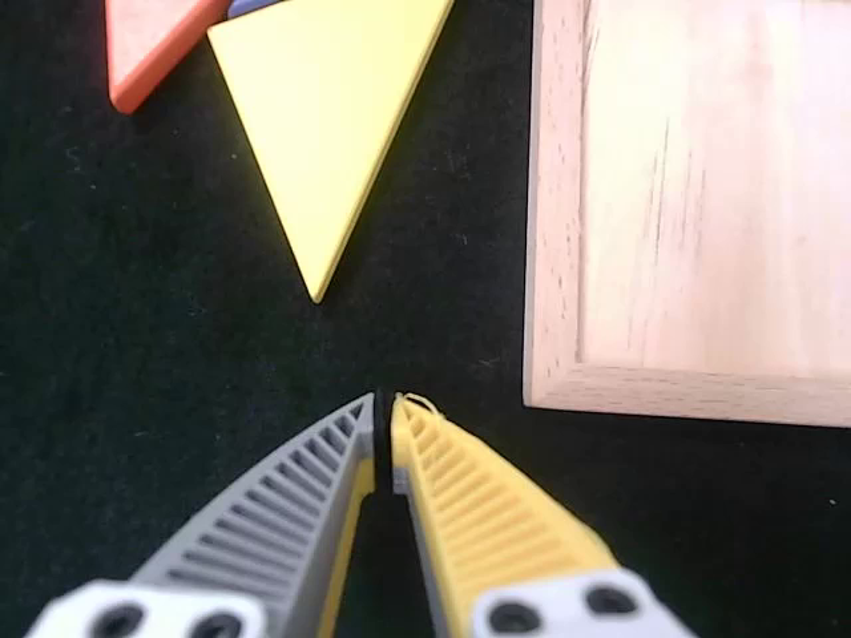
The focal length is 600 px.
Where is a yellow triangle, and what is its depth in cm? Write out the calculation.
Pixel: (334, 112)
Edges: (225, 80), (386, 152)
Span in pixels = √((386 − 225)² + (152 − 80)²) = 176 px
Real span ≈ 4.2 cm
Depth = focal length × real span ÷ span in pixels = 600 × 4.2 ÷ 176 = 14.3 cm
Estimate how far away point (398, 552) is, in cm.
13.3
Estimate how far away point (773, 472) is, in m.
0.139
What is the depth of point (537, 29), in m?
0.149
